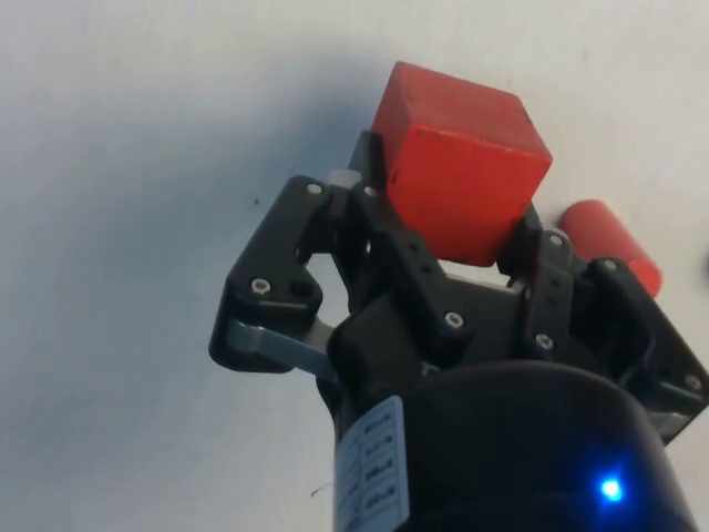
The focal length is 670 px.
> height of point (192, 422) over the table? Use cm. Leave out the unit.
0.0
